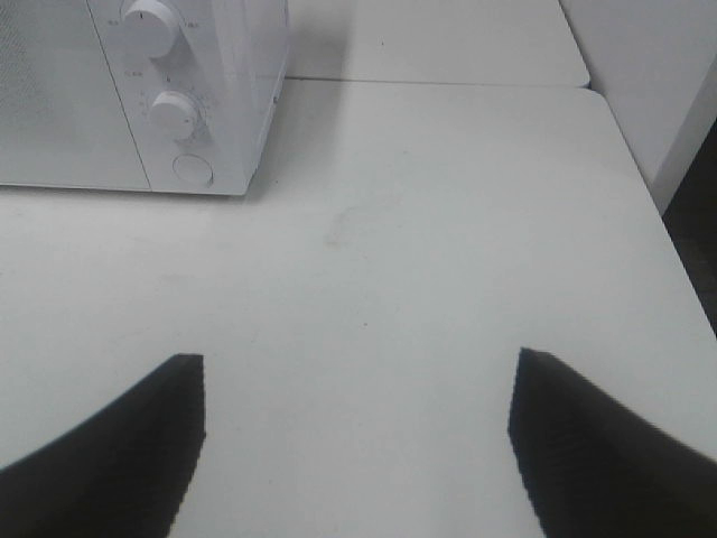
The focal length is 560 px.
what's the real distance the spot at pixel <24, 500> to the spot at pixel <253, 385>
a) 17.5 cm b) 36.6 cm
b) 36.6 cm
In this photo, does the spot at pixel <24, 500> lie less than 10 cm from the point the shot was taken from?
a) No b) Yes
b) Yes
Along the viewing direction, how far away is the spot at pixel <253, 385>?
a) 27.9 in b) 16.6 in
b) 16.6 in
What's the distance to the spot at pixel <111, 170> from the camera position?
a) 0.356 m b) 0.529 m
b) 0.529 m
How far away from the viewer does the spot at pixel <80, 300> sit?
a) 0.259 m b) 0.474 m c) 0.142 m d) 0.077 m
b) 0.474 m
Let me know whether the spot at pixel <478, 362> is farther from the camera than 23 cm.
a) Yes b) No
a) Yes
